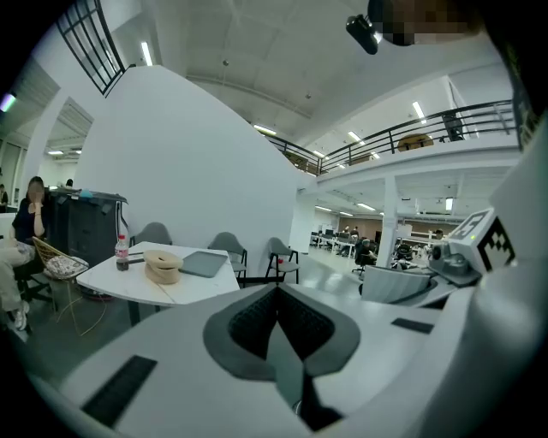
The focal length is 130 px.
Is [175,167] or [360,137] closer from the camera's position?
[175,167]

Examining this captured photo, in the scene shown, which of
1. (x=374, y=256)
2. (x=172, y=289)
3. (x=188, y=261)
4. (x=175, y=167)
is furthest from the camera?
(x=374, y=256)

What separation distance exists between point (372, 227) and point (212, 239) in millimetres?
6851

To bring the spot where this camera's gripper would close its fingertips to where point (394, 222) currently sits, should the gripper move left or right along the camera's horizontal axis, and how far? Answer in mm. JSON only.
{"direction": "right", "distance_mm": 2249}

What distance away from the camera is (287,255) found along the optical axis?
6.508 feet

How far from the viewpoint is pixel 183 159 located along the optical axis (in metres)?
1.442

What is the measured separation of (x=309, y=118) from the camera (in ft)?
15.489

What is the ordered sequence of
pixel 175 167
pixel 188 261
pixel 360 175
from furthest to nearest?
pixel 360 175 > pixel 175 167 > pixel 188 261

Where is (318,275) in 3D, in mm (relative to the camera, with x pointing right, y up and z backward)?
(1112, -1423, -3049)

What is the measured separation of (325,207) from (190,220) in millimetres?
5543

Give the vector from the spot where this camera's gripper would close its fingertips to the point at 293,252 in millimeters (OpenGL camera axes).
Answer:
(296, -474, -1921)

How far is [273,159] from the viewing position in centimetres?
195.2

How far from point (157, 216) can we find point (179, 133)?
1178 mm

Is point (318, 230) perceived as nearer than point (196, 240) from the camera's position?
No

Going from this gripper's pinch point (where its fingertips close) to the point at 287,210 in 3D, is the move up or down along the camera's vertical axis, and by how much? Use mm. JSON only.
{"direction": "up", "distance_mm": 205}

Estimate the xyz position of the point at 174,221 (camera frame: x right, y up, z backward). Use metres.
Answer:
(-1.315, -0.024, -1.454)

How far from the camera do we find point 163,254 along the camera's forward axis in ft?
1.594

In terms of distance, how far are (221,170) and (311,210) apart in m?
4.319

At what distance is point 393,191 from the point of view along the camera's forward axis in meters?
1.971

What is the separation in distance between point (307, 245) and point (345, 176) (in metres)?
3.192

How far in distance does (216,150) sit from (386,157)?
10.551ft

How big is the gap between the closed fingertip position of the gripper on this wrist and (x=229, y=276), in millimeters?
606

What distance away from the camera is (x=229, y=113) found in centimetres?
161.2

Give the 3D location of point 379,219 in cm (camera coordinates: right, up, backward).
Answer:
(523.4, 3.6, -539.1)

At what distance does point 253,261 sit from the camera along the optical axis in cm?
191.6

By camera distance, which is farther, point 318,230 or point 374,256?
point 318,230

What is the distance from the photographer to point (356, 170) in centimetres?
278.8
